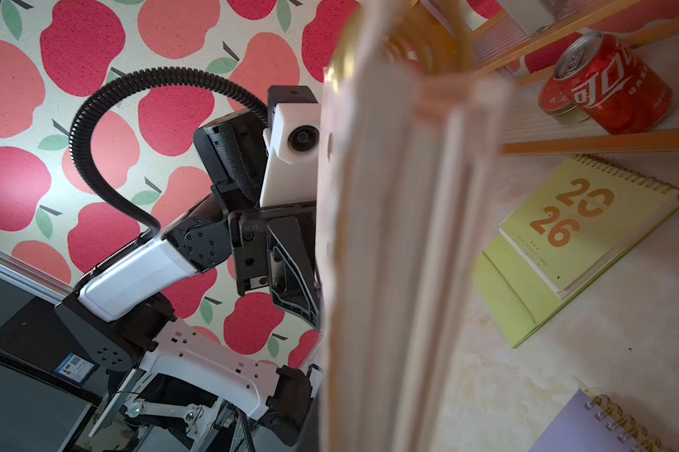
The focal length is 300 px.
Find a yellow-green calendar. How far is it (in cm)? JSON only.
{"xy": [581, 233], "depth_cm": 33.1}
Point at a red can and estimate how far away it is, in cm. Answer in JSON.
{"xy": [609, 87], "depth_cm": 31.6}
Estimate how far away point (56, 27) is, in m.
0.605
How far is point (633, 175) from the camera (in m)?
0.318
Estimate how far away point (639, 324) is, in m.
0.255
